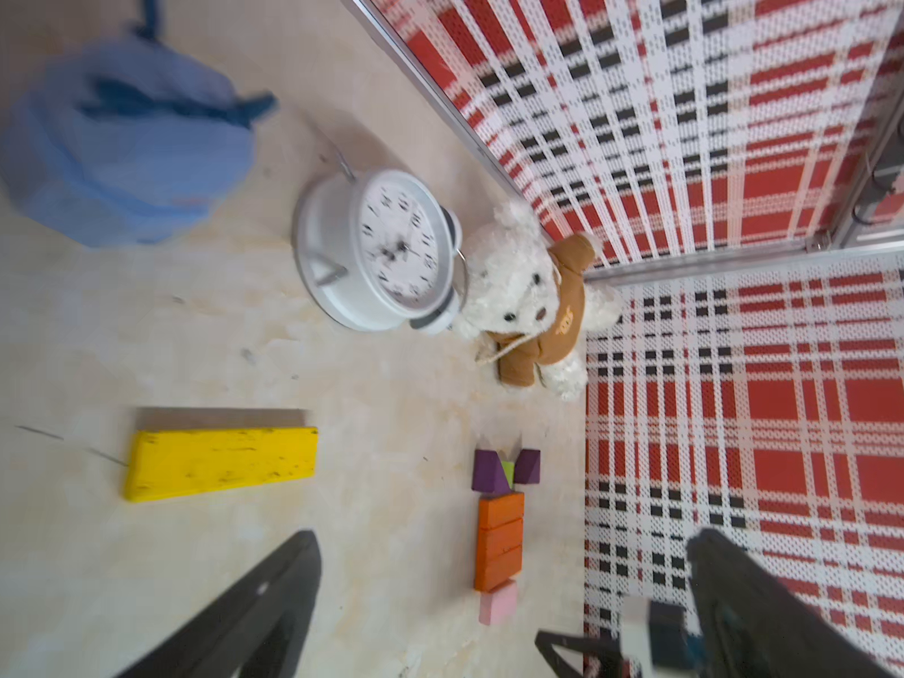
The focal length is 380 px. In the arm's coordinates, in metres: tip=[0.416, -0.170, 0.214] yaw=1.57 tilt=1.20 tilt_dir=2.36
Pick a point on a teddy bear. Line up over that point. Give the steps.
Teddy bear: pixel (529, 300)
Spot straight below the gripper: (167, 502)
Error right in the picture ~ 0.239 m
Error up in the picture ~ 0.155 m
Picture right, in the arm's axes = (cos(yaw), sin(yaw)) = (cos(1.57), sin(1.57)) = (0.001, 1.000)
Picture up, in the arm's axes = (-sin(yaw), cos(yaw)) = (-1.000, 0.001)
Move = error right * picture right + error up * picture up = 0.239 * (0.001, 1.000) + 0.155 * (-1.000, 0.001) = (-0.155, 0.239) m
New position = tip + move = (0.416, -0.170) + (-0.155, 0.239) = (0.261, 0.069) m
Distance to move = sqrt((-0.155)**2 + 0.239**2) = 0.285 m
Lined up to begin with (within 0.02 m)? 0.285 >= 0.02, so no
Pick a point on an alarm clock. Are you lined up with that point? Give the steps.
Alarm clock: pixel (379, 238)
Spot straight below the gripper: (167, 502)
Error right in the picture ~ 0.080 m
Error up in the picture ~ 0.157 m
Picture right, in the arm's axes = (cos(yaw), sin(yaw)) = (cos(1.57), sin(1.57)) = (0.001, 1.000)
Picture up, in the arm's axes = (-sin(yaw), cos(yaw)) = (-1.000, 0.001)
Move = error right * picture right + error up * picture up = 0.080 * (0.001, 1.000) + 0.157 * (-1.000, 0.001) = (-0.157, 0.080) m
New position = tip + move = (0.416, -0.170) + (-0.157, 0.080) = (0.259, -0.090) m
Distance to move = sqrt((-0.157)**2 + 0.080**2) = 0.176 m
Lined up (within 0.02 m)? 0.176 >= 0.02, so no
